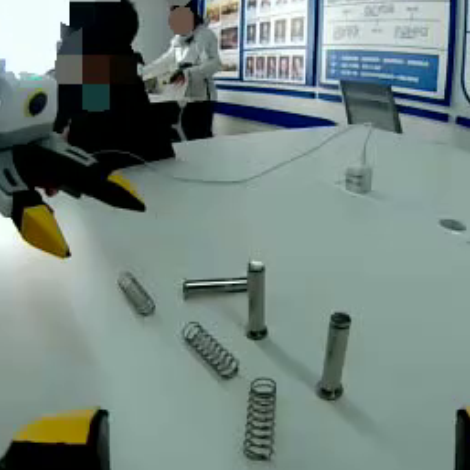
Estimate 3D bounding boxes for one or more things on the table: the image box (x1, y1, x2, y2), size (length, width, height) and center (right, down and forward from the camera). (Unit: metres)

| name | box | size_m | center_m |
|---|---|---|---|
| metal pin | [316, 313, 351, 401] | [0.013, 0.008, 0.056] | [0.055, 0.072, 0.205] |

